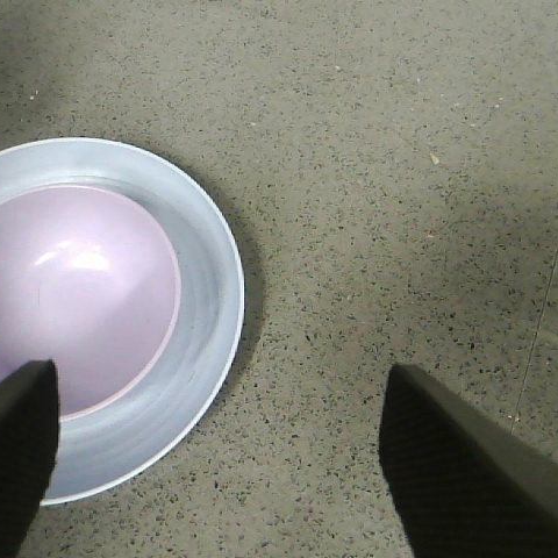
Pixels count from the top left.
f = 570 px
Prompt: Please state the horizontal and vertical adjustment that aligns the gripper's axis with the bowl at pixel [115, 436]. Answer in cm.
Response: left 6.0 cm / down 13.3 cm

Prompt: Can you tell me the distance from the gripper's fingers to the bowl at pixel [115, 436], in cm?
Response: 21.4 cm

